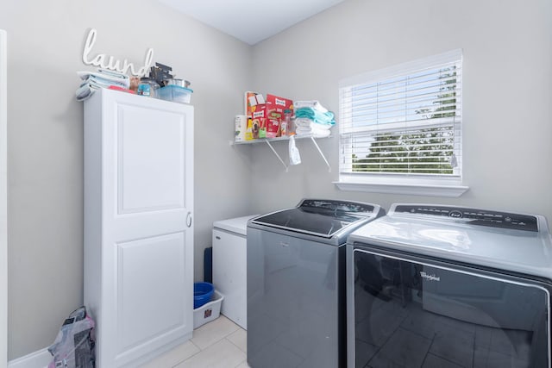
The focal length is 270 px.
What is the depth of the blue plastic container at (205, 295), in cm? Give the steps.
Endpoints: (197, 282), (197, 308)
True size ≈ 23.7 cm
Size in pixels = 308 - 282 = 26 px
Depth = focal length · true size / size in pixels = 270 · 23.7 / 26 = 246.1 cm
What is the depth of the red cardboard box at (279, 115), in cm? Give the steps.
Endpoints: (274, 95), (274, 137)
True size ≈ 38.0 cm
Size in pixels = 137 - 95 = 42 px
Depth = focal length · true size / size in pixels = 270 · 38.0 / 42 = 244.3 cm
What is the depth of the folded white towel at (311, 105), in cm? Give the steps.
Endpoints: (293, 105), (327, 108)
True size ≈ 26.5 cm
Size in pixels = √((327 - 293)² + (108 - 105)²) = 34 px
Depth = focal length · true size / size in pixels = 270 · 26.5 / 34 = 210.4 cm
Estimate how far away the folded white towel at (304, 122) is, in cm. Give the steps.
Endpoints: (294, 122), (312, 122)
True size ≈ 14.0 cm
Size in pixels = 312 - 294 = 18 px
Depth = focal length · true size / size in pixels = 270 · 14.0 / 18 = 210.0 cm
